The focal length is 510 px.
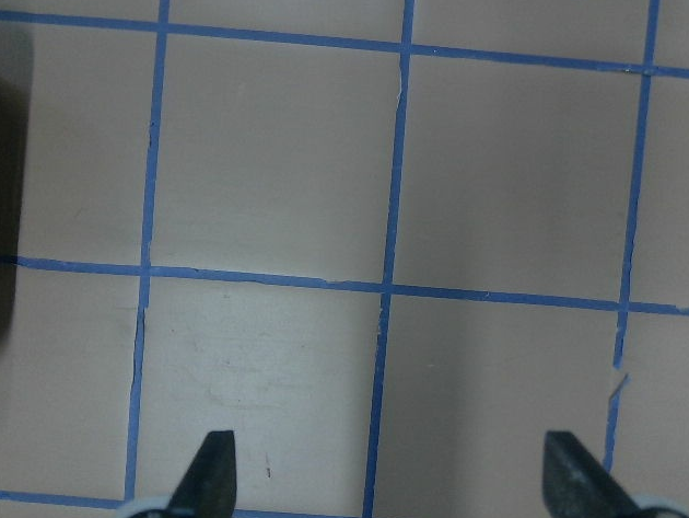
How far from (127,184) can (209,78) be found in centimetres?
13.2

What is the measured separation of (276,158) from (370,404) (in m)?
0.264

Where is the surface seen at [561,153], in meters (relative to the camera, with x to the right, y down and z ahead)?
(0.218, -0.105, 0.509)

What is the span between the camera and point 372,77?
1.654ft

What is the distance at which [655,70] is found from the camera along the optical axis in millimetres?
508

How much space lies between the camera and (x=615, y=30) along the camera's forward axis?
506 millimetres

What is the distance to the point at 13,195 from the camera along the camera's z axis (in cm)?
50.1

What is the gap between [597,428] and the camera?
20.33 inches

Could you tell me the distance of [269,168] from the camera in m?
0.505

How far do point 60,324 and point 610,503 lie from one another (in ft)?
1.712

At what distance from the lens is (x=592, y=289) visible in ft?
1.683

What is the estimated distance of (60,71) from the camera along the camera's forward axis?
0.499 meters

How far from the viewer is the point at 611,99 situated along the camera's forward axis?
0.508m

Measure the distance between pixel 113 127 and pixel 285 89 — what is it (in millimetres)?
174

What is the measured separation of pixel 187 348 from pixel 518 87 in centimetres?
42.2

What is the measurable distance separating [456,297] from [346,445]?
0.612 feet

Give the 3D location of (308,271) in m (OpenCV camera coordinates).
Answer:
(-0.036, 0.012, 0.508)

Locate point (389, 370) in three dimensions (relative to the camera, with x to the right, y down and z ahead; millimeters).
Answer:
(46, 113, 512)
